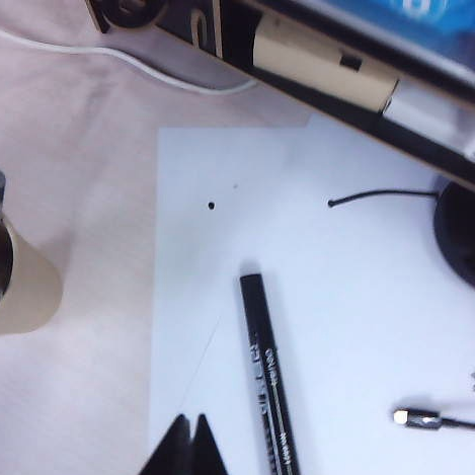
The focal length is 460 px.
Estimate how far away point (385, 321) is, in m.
0.31
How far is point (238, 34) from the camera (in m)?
0.29
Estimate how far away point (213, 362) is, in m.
0.30
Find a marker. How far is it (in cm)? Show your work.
Position in the image: (283, 458)
Opposite edges: (256, 383), (281, 379)
Apparent size = √((281 − 256)² + (383 − 379)²) = 25 px
Real size ≈ 1.6 cm
Distance from the camera = focal length × real size ÷ apparent size = 460 × 1.6 ÷ 25 = 29.4 cm
